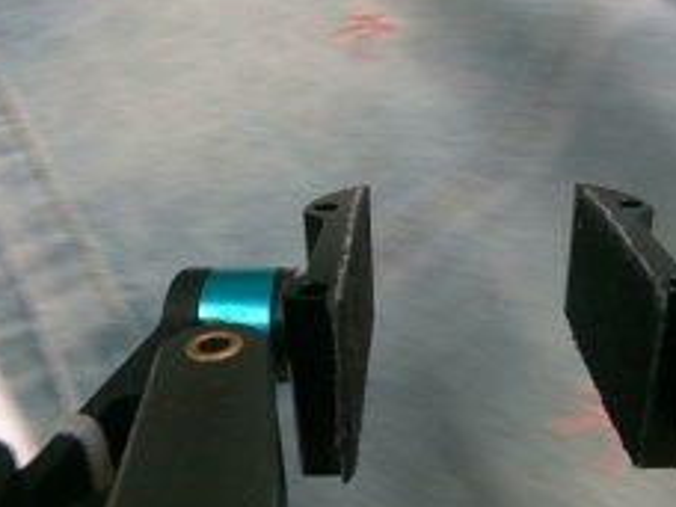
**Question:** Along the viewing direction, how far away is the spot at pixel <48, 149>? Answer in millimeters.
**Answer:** approx. 205 millimeters

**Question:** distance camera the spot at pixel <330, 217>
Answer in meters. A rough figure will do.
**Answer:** approx. 0.10 meters

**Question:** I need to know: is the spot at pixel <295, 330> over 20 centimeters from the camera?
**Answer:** no

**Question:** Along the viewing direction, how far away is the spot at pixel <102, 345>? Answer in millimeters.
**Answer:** approx. 173 millimeters

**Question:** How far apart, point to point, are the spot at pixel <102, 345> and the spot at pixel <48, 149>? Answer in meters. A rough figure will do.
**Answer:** approx. 0.07 meters

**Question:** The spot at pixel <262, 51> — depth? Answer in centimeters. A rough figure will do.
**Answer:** approx. 22 centimeters

